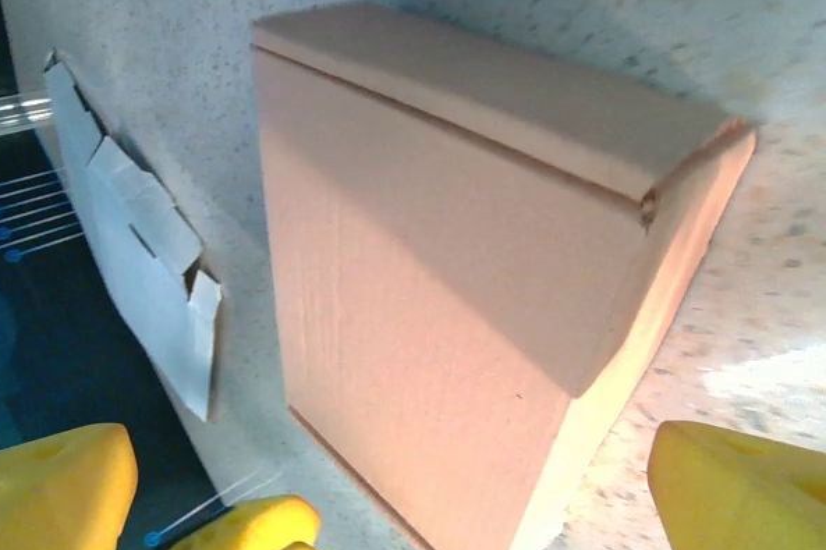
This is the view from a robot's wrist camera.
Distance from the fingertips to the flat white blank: 37.2 centimeters.
